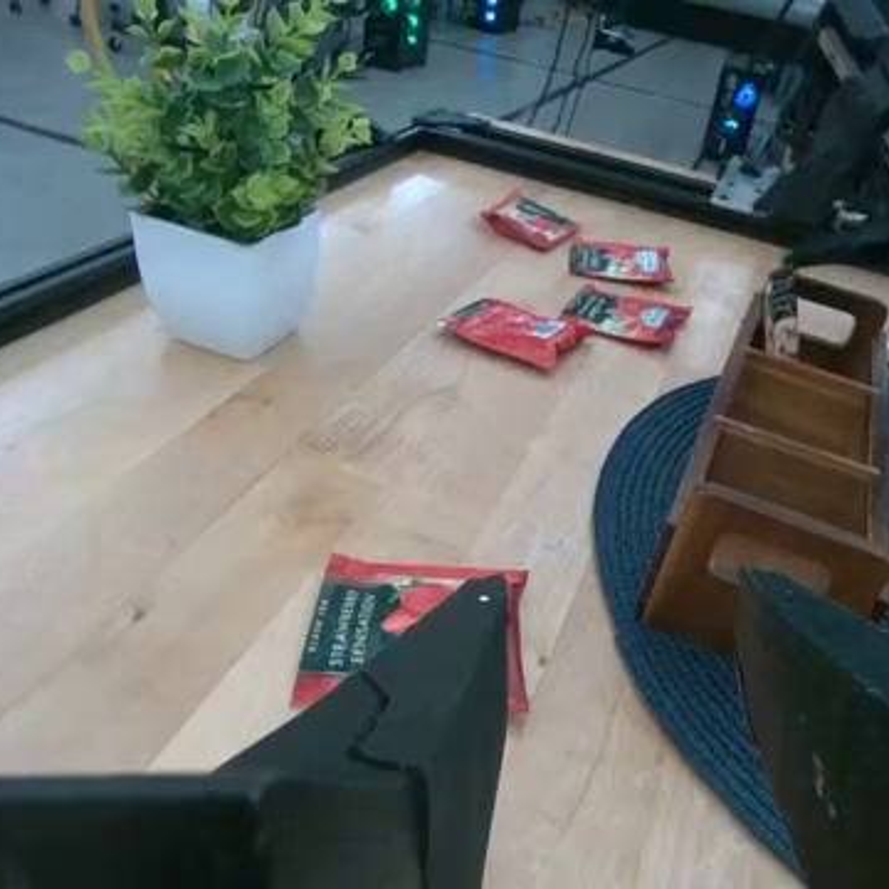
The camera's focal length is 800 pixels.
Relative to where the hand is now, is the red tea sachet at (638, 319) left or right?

right

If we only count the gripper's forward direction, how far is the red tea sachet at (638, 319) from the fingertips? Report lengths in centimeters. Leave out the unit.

42.1

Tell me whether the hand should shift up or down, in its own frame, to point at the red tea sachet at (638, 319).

down

